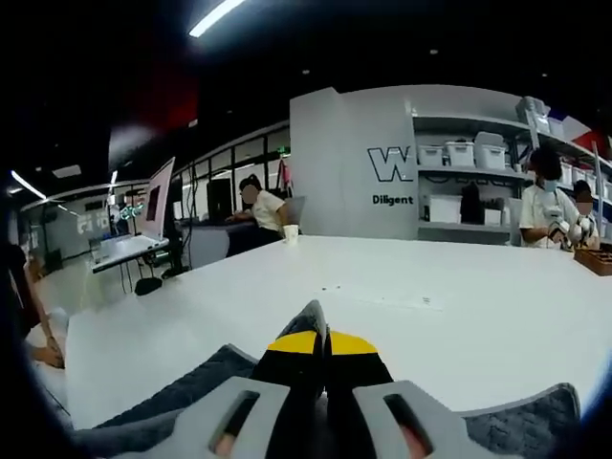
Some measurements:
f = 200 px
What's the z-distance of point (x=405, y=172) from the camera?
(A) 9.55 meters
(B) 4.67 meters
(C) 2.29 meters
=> (C)
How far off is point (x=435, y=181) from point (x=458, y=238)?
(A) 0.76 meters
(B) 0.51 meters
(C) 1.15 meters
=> (A)
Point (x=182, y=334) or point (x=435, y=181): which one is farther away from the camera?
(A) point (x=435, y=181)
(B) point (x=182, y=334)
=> (A)
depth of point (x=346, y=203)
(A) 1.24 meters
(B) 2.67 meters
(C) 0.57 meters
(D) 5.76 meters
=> (B)
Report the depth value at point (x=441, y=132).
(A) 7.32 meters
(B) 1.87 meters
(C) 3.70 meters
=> (B)
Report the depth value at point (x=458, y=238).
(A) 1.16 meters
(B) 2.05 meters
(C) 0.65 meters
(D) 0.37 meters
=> (B)
